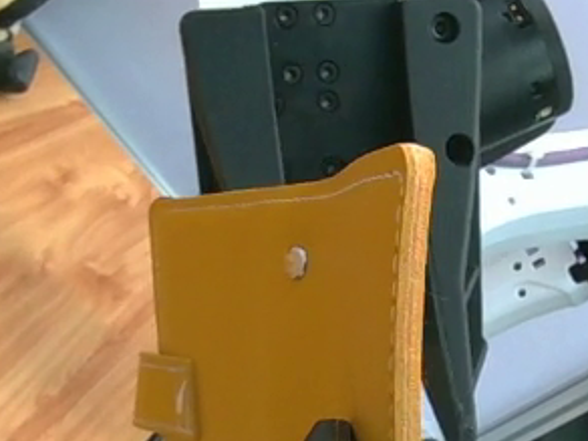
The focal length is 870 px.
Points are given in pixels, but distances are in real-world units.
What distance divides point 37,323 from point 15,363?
4.5 centimetres

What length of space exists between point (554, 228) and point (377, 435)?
1.175ft

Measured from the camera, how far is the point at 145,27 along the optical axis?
920 millimetres

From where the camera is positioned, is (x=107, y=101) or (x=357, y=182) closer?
(x=357, y=182)

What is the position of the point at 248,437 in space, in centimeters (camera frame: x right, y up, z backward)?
(-0.9, -4.3, -17.1)

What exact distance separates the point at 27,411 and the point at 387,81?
45.0 cm

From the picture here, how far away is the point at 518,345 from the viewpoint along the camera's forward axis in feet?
3.007

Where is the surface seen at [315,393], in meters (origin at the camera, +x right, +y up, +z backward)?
(0.004, -0.029, -0.144)

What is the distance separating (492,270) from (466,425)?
37.8 centimetres

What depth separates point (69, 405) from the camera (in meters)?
0.629

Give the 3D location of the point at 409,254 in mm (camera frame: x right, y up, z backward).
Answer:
(16, -5, -117)

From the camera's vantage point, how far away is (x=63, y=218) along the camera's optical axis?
747 millimetres

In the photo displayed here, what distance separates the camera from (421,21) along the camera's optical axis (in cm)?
22.6

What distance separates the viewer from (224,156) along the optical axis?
0.726ft

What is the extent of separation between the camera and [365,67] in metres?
0.237

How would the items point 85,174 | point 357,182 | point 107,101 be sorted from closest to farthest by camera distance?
point 357,182
point 85,174
point 107,101

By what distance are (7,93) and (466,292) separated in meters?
0.659

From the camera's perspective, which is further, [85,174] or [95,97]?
[95,97]

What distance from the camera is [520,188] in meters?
0.429

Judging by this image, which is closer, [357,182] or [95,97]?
[357,182]

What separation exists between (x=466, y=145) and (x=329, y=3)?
0.052 m

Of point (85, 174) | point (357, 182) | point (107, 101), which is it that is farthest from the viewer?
point (107, 101)

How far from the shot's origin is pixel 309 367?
0.481ft
